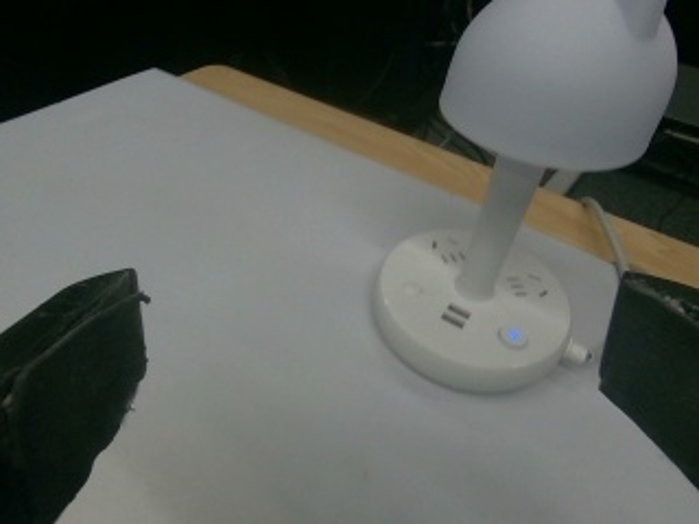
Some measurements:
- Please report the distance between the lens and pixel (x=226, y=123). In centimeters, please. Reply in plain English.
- The estimated depth of pixel (x=226, y=123) from the camera is 47.8cm.
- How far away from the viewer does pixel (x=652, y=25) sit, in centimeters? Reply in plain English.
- Seen from the camera, pixel (x=652, y=25) lies at a depth of 17.0cm.
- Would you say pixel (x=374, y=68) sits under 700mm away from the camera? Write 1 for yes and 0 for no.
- 0
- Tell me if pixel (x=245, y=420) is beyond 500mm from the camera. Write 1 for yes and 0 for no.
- 0
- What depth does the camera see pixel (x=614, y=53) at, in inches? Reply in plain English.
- In this image, the depth of pixel (x=614, y=53) is roughly 6.7in.
